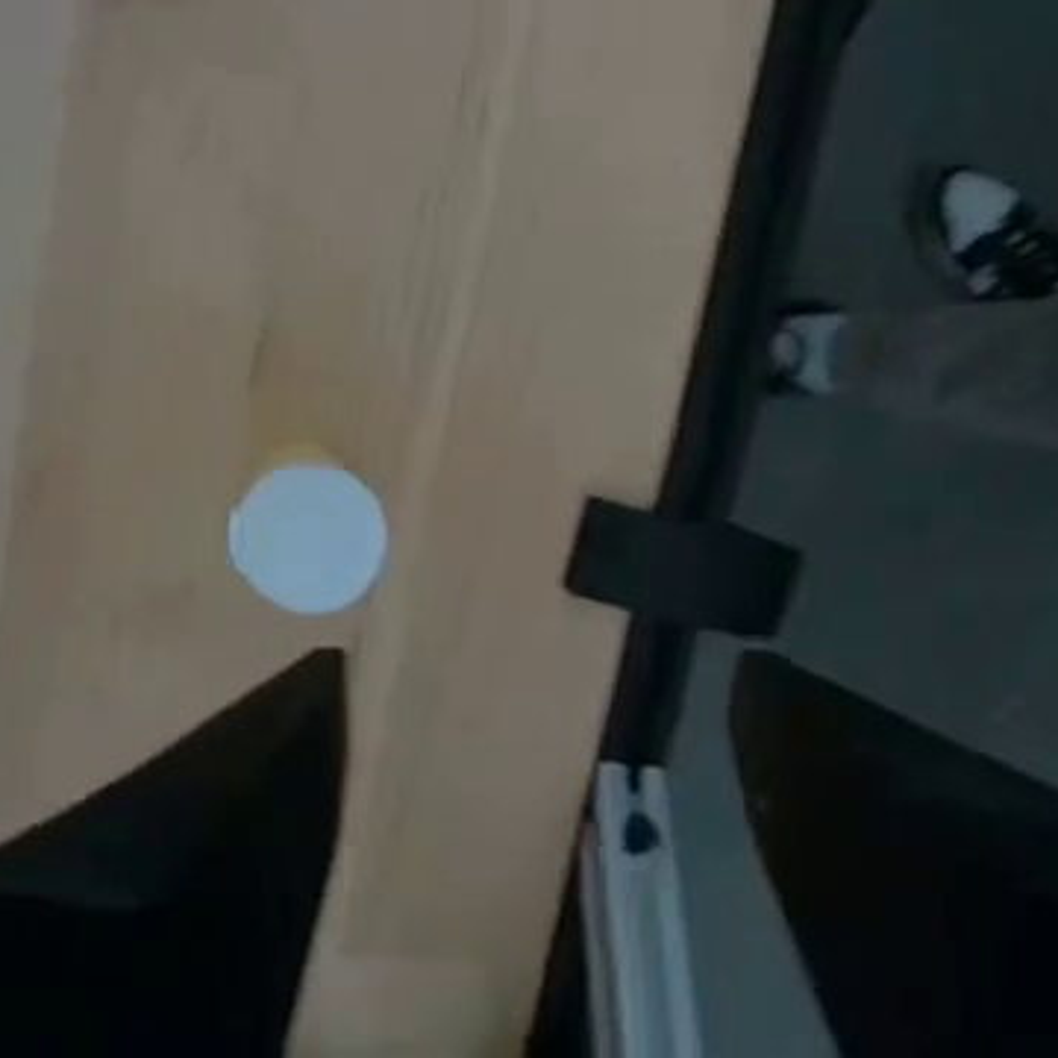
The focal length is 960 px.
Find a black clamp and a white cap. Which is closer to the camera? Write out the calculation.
Black clamp: pixel (683, 565), depth ≈ 23.8 cm
White cap: pixel (307, 542), depth ≈ 16.5 cm
Depths: 16.5 < 23.8
Closer: white cap
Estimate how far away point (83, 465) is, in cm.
21.4
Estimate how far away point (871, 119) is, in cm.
111.1
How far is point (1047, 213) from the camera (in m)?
1.18
